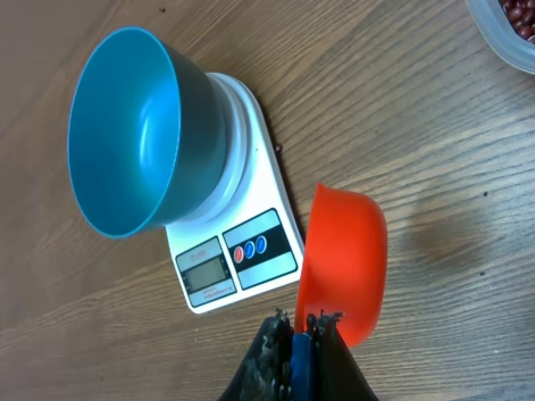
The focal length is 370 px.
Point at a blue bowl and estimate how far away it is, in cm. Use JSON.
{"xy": [148, 143], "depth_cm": 36.8}
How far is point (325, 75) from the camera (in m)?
0.31
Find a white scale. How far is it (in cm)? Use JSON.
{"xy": [236, 244], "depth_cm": 33.0}
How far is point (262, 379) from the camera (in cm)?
6.2
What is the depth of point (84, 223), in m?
0.53
